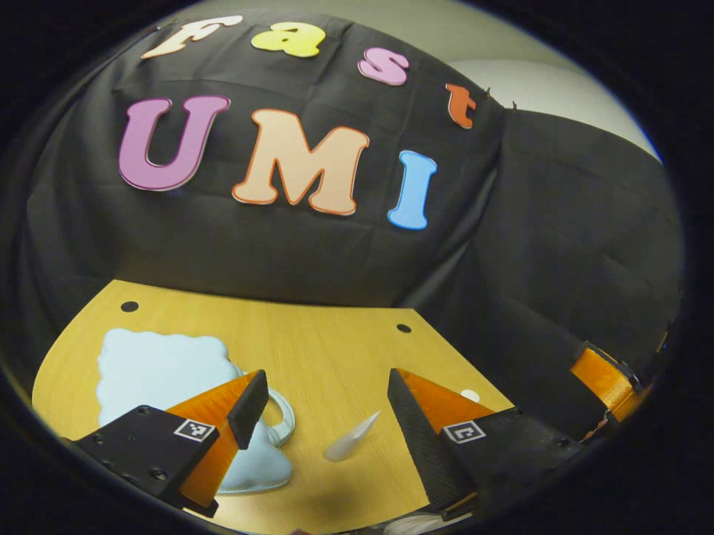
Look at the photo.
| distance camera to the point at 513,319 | 70.4 centimeters. |
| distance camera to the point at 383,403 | 40.9 centimeters. |
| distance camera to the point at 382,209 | 70.2 centimeters. |
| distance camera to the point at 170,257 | 52.4 centimeters. |
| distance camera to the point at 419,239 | 79.4 centimeters. |
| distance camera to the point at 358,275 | 77.8 centimeters. |
